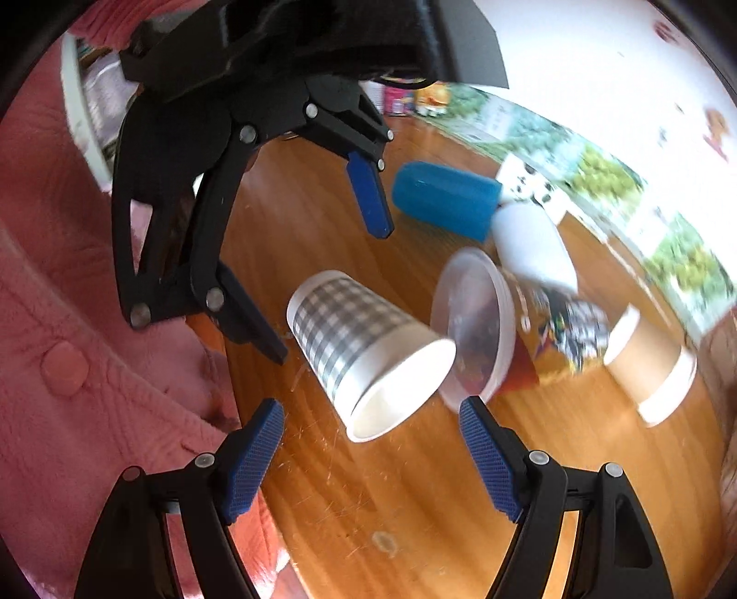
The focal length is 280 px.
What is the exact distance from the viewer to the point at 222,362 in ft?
0.653

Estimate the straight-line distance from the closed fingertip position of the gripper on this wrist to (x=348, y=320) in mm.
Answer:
42

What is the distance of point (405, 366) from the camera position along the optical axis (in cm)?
12.2

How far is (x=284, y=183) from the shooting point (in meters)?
0.341

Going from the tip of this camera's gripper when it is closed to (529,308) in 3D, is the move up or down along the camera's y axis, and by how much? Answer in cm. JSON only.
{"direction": "up", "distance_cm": 4.4}

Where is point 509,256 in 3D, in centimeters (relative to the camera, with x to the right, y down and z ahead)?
(11.3, -5.7, 21.3)

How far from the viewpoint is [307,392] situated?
18.4 cm

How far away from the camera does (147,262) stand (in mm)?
69

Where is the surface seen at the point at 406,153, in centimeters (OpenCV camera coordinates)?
(5.3, -27.5, 39.5)

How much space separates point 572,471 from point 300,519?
14.9 centimetres

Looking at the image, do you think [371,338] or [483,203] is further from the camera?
[483,203]

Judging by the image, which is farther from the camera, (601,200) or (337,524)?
(601,200)

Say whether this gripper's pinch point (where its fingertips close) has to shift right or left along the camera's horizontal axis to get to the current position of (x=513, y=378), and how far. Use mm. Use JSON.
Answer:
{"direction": "right", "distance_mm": 76}

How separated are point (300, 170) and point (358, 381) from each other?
36.1 cm

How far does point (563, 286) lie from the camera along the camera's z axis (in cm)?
17.7

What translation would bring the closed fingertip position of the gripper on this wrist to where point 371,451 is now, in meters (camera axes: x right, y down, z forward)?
(-0.002, 0.042, 0.034)

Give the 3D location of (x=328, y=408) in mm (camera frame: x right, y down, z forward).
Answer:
(-29, 54, 178)

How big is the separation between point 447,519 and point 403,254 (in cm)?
21.9

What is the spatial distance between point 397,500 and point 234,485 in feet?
0.380

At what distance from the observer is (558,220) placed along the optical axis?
0.261 metres

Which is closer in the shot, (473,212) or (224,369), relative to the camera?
(224,369)

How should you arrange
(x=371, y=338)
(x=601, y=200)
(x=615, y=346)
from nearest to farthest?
1. (x=371, y=338)
2. (x=615, y=346)
3. (x=601, y=200)

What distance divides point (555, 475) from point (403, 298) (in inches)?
7.18

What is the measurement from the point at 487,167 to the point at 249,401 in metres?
0.455

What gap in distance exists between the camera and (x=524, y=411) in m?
0.174

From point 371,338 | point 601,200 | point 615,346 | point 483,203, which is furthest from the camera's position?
point 601,200

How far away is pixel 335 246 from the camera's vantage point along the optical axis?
0.264m
